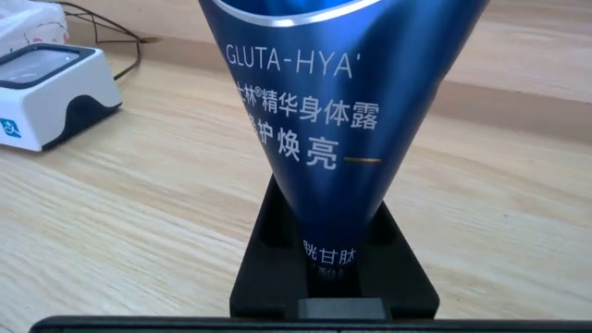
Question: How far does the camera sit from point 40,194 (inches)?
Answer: 9.8 in

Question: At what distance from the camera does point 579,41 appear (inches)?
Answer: 13.9 in

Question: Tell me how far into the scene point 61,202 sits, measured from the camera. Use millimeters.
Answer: 243 mm

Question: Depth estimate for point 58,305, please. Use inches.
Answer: 7.1 in

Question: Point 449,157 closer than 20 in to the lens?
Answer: yep

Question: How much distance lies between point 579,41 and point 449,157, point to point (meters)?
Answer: 0.244 m

